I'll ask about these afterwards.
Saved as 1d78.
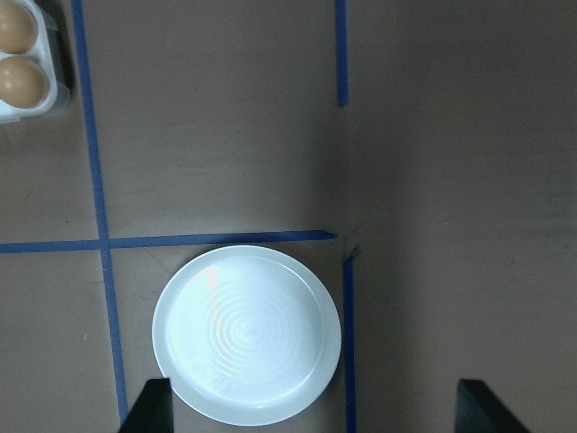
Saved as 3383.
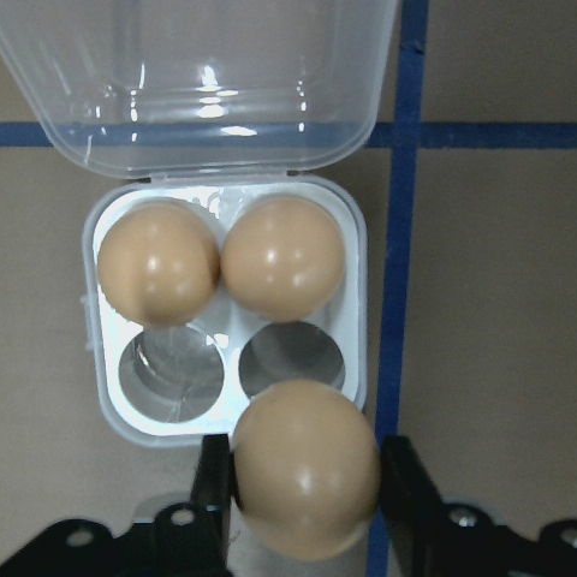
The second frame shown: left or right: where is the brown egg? left
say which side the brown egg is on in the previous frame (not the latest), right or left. left
